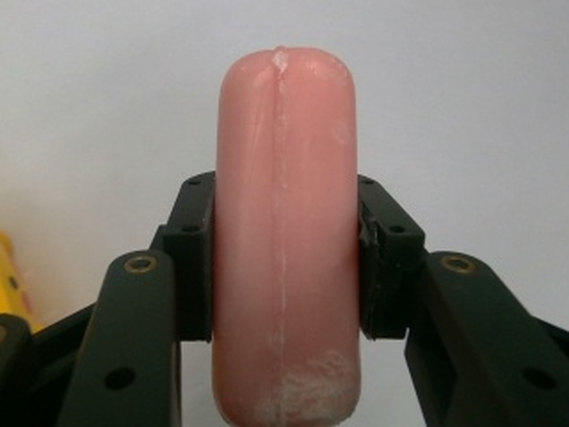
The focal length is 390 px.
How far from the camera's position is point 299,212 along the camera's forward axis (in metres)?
0.079

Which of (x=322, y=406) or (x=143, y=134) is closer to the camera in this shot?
(x=322, y=406)

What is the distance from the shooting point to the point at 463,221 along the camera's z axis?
0.762 feet

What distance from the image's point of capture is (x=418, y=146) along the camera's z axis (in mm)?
242

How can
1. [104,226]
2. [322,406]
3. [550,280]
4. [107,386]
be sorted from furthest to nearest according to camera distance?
[550,280] → [104,226] → [322,406] → [107,386]

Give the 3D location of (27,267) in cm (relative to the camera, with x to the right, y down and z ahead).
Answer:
(-13.1, 2.8, 18.5)

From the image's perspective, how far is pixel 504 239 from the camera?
0.233m

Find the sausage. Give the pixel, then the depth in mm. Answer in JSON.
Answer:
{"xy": [285, 241], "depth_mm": 79}

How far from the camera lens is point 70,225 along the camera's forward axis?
195 millimetres

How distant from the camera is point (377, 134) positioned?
0.240 metres

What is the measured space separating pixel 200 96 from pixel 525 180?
0.670ft

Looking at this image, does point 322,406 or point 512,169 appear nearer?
point 322,406

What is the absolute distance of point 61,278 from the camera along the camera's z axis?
0.187m

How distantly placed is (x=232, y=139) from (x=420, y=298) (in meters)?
0.050

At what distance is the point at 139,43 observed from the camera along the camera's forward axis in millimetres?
233

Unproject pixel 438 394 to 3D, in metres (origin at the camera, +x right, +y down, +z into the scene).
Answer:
(0.028, 0.033, 0.072)

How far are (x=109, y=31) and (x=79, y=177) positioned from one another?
9.8cm

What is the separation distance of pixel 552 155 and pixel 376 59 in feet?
0.411
